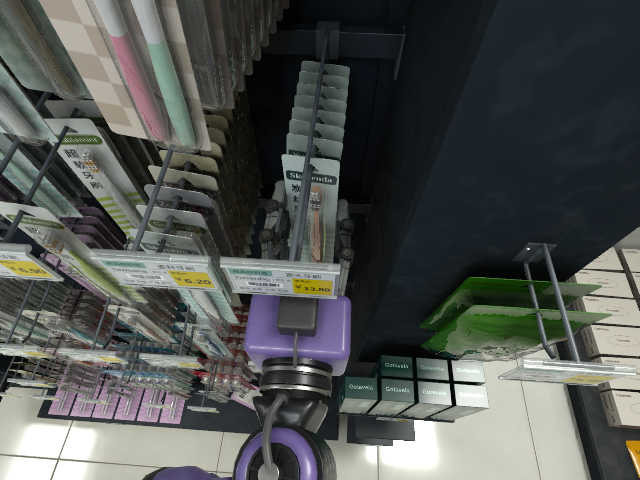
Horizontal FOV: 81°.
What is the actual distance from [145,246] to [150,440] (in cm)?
144.1

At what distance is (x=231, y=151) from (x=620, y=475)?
1.712m

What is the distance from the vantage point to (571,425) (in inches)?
58.05

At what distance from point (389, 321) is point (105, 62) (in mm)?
464

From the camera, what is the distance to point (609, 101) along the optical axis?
0.212 meters

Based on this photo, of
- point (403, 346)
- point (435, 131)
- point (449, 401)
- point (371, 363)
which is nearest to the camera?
point (435, 131)

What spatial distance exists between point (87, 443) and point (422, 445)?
1291mm

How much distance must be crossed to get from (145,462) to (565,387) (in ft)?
5.583

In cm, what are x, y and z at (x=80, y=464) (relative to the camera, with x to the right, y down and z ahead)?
(-90.0, 84.4, 139.7)

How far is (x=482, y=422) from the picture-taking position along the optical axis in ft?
4.850

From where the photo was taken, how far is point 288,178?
375 millimetres

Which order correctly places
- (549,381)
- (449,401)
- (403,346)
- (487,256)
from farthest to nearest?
(403,346) → (449,401) → (487,256) → (549,381)

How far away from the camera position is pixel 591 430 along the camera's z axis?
4.488ft

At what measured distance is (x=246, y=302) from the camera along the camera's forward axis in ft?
4.093

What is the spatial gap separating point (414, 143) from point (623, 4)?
177mm

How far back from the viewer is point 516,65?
0.197m

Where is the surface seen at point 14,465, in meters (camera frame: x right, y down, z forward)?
(-1.145, 0.845, 1.393)

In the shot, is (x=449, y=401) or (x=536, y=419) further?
(x=536, y=419)

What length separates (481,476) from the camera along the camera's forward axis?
1.384 meters

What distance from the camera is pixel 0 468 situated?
1.388m

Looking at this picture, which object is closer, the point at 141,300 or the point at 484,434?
the point at 141,300

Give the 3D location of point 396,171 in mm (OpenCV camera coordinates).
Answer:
(88, -79, 426)

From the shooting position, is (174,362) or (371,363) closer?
(174,362)
